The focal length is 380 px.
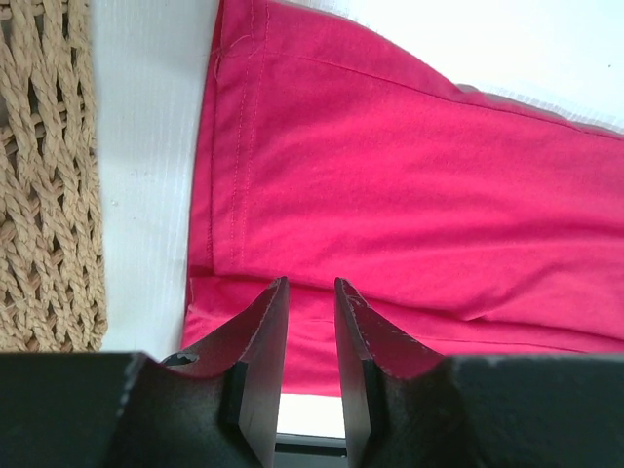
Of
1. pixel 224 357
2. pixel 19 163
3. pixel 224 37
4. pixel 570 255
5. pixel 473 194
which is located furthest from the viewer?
pixel 570 255

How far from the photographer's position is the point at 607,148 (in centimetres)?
22.4

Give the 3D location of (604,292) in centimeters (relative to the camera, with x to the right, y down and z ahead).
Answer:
(21.7, 4.0, 29.7)

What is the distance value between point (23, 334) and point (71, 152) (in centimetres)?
8.4

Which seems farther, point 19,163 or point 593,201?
point 593,201

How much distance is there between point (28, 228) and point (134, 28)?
9.7 cm

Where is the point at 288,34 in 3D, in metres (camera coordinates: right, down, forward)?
(-0.012, -0.093, 0.180)

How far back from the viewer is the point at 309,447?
414 millimetres

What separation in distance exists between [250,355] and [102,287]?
21.8 centimetres

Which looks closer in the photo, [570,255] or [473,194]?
[473,194]

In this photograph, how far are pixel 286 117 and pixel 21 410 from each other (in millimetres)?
184

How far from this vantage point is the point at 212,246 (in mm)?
247

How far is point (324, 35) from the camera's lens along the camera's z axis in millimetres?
182

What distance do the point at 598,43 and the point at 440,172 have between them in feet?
0.305

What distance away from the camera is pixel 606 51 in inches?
7.67

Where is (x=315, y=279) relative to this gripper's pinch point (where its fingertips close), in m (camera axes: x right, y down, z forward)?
(0.002, 0.010, 0.119)

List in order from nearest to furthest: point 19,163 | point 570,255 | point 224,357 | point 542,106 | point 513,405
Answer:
point 513,405
point 224,357
point 19,163
point 542,106
point 570,255

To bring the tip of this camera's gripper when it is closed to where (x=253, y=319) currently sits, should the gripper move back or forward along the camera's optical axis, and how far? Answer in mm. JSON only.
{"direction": "back", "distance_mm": 45}

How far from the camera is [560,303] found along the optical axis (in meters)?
0.298

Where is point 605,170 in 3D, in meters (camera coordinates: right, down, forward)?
(0.168, -0.040, 0.230)

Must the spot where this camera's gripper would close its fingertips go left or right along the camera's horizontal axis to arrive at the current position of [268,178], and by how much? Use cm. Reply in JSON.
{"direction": "left", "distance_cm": 2.4}

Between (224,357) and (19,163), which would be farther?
(19,163)

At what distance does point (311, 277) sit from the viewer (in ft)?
0.877

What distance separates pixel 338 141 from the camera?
0.695ft

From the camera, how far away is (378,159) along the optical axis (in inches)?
8.63

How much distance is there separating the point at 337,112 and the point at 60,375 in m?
0.185

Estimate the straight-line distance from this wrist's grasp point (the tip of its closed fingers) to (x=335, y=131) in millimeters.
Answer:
95
